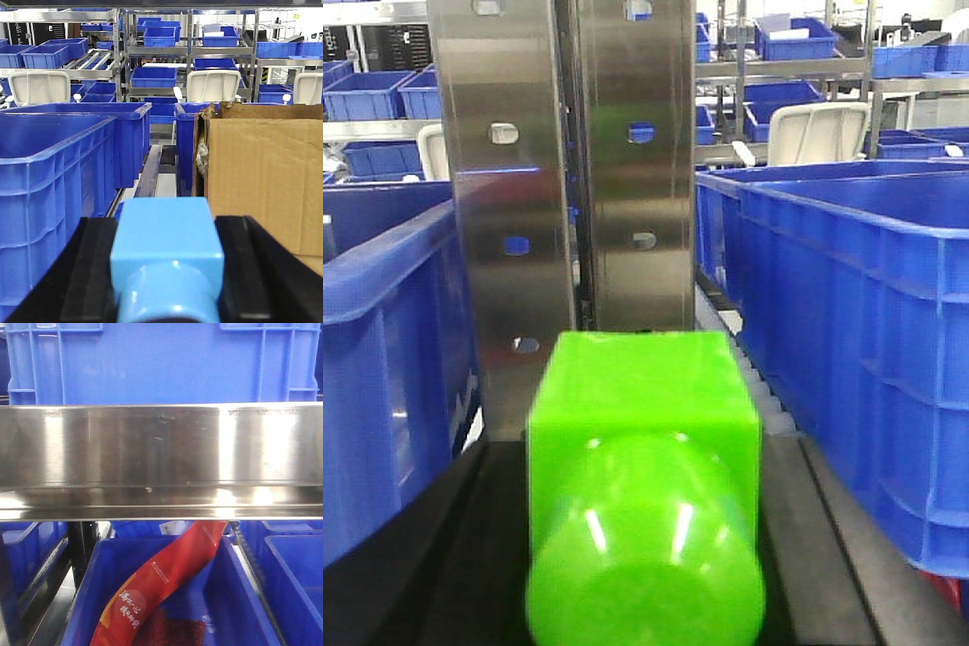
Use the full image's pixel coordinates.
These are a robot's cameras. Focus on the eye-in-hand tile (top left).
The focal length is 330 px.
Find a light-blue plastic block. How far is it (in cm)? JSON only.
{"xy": [166, 249], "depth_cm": 8.8}
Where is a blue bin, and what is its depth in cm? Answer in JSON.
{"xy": [23, 194], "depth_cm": 29.0}
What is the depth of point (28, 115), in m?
0.693
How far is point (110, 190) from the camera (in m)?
0.674
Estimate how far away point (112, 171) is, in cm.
70.5
